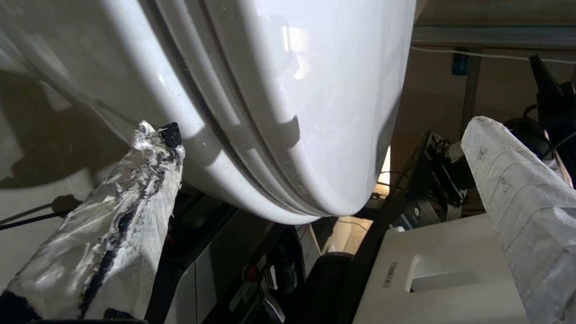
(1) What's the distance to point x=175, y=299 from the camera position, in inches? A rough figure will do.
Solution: 17 inches
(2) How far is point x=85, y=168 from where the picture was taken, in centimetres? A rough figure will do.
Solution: 57 centimetres
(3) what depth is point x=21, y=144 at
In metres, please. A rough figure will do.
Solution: 0.49 metres
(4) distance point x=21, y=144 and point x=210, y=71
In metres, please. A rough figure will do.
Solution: 0.47 metres
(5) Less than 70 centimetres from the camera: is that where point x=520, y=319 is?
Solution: yes
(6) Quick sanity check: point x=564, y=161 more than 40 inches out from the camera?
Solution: no
